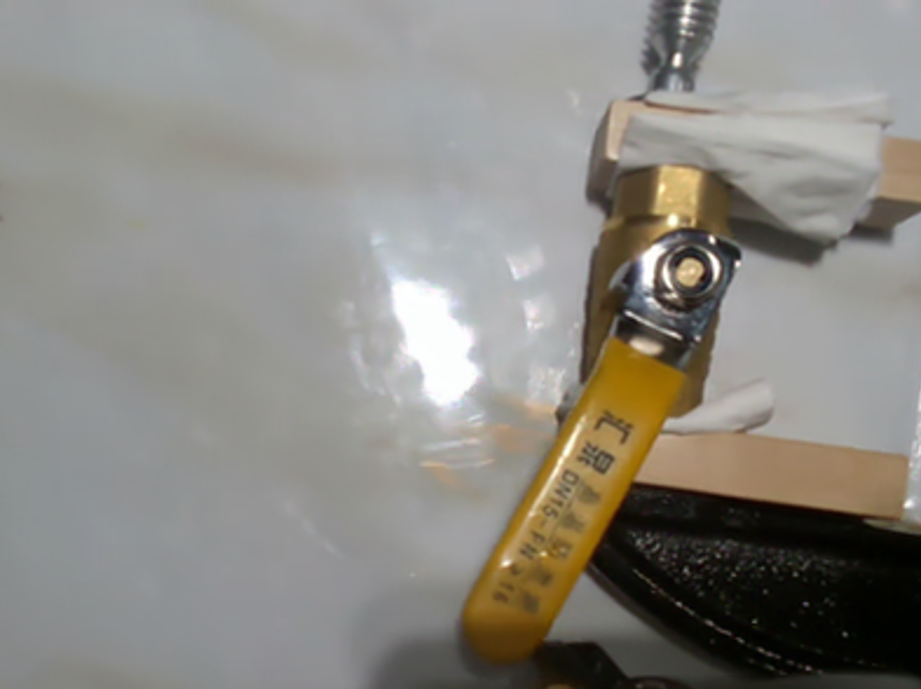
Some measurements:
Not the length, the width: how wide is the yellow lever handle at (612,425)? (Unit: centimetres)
1.8 centimetres
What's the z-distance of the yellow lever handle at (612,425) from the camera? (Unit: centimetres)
22.9 centimetres
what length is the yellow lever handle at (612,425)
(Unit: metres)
0.073 metres
